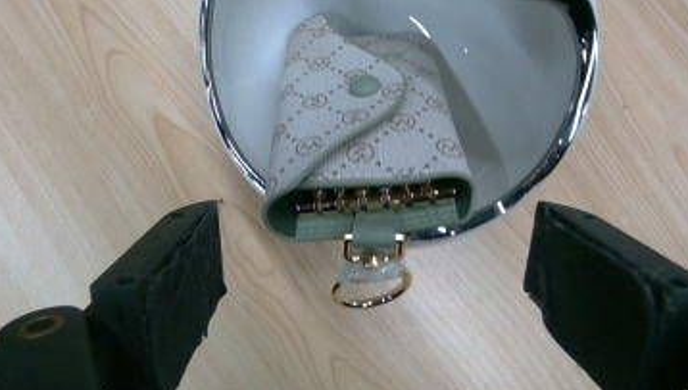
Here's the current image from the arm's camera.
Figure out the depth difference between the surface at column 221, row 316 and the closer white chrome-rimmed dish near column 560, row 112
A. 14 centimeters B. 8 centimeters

B. 8 centimeters

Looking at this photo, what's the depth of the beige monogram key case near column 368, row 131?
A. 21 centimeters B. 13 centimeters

B. 13 centimeters

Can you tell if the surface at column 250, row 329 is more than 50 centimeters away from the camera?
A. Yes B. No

B. No

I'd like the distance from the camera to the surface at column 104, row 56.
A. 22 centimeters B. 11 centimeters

A. 22 centimeters

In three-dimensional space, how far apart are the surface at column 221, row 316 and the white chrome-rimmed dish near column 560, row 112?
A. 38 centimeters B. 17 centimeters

B. 17 centimeters

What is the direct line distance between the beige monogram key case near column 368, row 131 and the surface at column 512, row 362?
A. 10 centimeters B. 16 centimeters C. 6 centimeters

B. 16 centimeters

